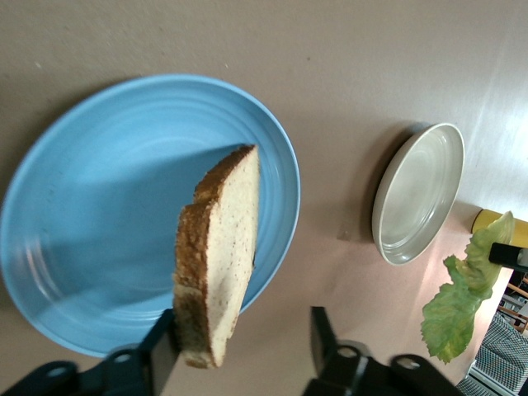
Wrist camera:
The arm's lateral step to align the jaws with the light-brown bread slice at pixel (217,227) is 12 mm left.
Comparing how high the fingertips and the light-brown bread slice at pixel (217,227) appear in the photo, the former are lower.
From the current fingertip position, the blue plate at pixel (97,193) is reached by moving 91 mm left, 65 mm up and 31 mm forward.
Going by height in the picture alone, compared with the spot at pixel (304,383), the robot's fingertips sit higher.
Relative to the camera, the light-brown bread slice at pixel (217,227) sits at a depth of 144 mm.
